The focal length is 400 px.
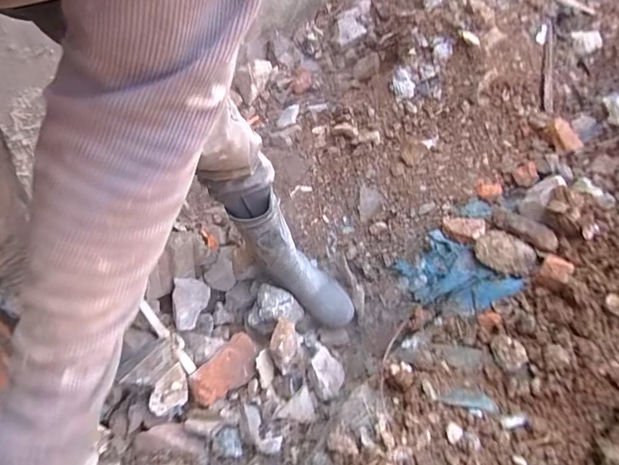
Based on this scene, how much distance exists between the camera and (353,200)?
101.1 cm

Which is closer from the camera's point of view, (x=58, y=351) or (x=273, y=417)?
(x=58, y=351)

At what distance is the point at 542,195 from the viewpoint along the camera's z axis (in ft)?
2.704

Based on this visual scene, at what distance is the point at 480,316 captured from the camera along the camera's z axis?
73.8cm

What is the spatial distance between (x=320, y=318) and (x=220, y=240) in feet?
1.135

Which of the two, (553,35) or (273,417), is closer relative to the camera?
(273,417)

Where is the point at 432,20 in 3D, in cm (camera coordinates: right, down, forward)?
(33.7, -57.8, 109.3)

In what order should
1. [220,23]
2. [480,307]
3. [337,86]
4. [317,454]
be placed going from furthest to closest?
[337,86], [480,307], [317,454], [220,23]

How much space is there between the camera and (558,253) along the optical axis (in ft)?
2.496

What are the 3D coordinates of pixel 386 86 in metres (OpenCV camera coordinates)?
(0.207, -0.393, 1.075)

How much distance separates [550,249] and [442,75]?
529 millimetres

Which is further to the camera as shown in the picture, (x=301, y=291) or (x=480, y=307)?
(x=301, y=291)

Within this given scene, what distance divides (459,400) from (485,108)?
0.692 metres

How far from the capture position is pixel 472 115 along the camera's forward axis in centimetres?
99.1

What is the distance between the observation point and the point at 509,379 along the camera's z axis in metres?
0.665

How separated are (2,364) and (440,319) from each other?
87.0 cm

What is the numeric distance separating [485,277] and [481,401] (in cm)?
23.7

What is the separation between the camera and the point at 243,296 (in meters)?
0.976

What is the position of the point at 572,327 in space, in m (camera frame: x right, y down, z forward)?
(0.435, 0.157, 0.663)

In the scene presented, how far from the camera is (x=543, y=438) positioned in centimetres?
59.1

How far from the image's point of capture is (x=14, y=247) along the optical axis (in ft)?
1.961

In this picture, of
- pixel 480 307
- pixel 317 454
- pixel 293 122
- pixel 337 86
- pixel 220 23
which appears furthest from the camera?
pixel 337 86

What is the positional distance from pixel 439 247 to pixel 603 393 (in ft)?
1.194
